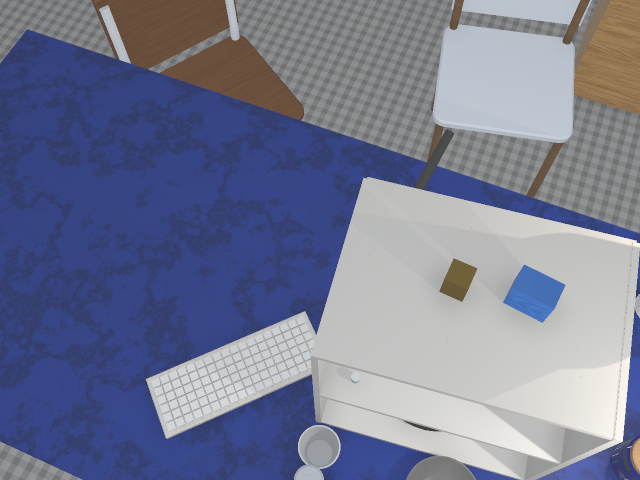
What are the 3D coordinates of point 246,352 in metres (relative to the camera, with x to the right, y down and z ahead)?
(-0.153, 0.234, 1.413)

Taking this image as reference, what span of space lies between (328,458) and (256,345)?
10.66 inches

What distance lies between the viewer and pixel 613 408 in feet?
2.987

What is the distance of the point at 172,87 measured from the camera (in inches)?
68.46

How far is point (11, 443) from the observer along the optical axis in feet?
4.442

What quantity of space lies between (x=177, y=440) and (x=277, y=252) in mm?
453

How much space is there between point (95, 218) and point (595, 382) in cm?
113.3

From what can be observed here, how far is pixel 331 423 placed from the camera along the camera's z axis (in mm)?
1354

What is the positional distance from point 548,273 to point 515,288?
0.331ft

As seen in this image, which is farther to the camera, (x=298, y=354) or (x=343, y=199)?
(x=343, y=199)

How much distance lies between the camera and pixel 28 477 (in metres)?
2.128

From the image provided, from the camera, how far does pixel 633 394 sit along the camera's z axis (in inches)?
54.46

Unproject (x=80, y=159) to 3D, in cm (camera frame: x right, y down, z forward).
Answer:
(-58.1, -19.5, 164.6)

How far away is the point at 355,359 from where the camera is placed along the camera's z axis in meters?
0.944

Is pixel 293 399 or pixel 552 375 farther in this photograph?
pixel 293 399

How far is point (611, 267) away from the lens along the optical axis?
1.000 m

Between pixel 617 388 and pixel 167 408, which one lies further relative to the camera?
pixel 167 408
